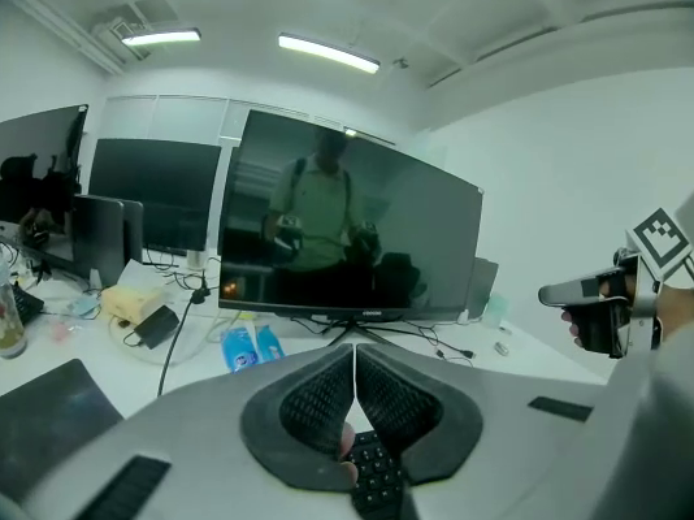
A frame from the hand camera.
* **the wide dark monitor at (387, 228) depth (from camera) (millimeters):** 399
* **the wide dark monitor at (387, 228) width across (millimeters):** 361
